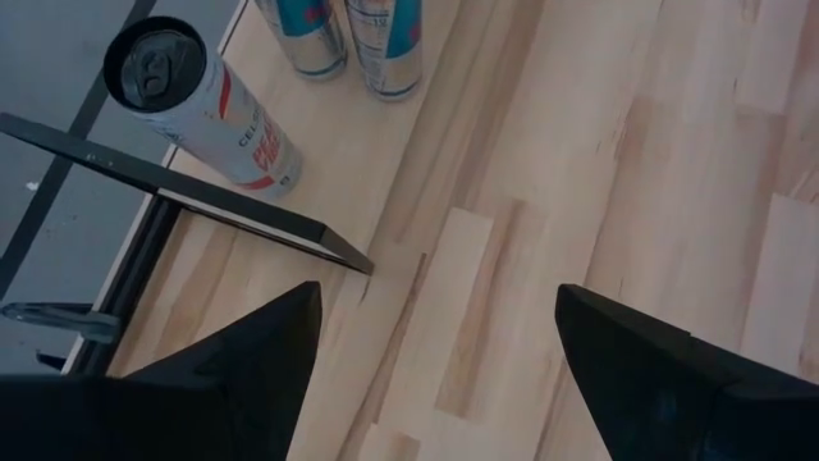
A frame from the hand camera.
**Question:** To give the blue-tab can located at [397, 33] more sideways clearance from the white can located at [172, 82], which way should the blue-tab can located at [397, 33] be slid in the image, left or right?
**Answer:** Right.

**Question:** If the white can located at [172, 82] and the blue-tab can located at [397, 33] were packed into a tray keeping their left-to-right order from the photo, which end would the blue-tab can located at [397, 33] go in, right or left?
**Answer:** Right.

